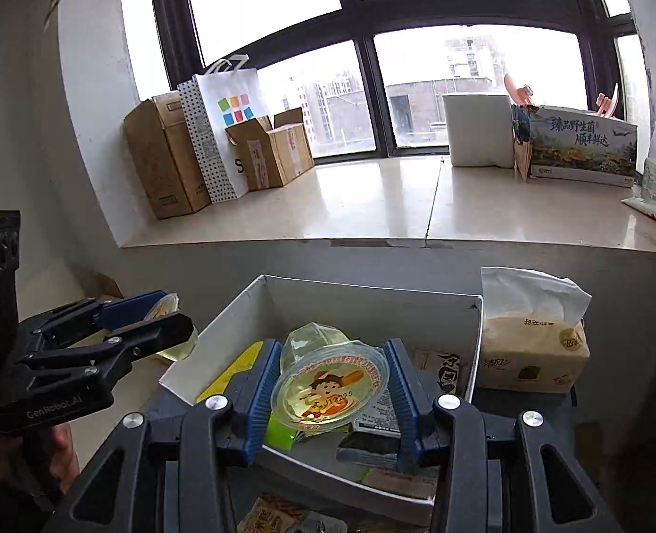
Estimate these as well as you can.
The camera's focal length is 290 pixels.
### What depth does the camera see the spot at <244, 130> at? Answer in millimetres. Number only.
723

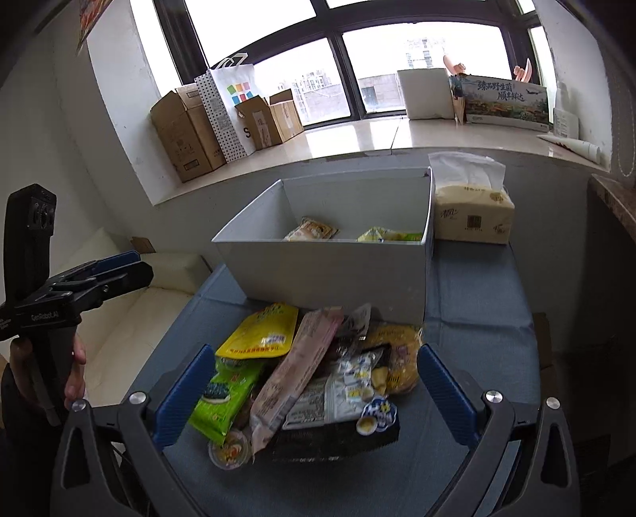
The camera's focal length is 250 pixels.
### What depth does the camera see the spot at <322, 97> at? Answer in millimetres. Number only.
852

